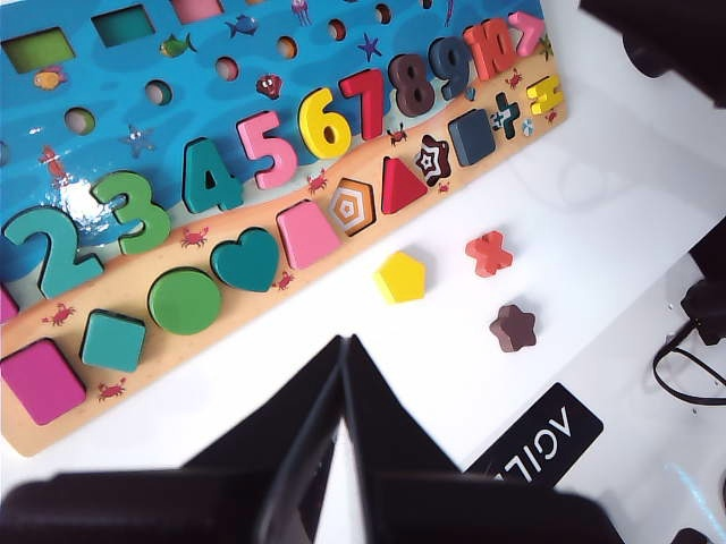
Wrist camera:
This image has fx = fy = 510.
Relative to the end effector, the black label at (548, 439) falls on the right.
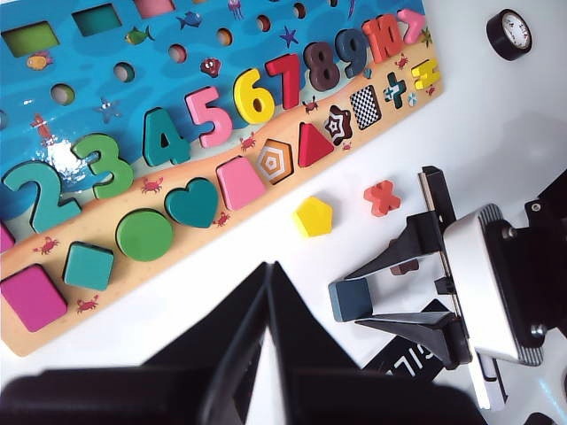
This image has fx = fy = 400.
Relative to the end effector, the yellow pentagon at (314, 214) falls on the right.
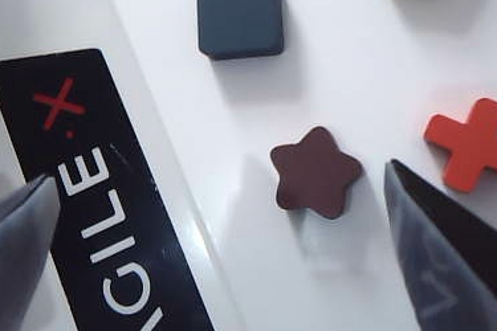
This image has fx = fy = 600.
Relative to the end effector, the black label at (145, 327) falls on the left.
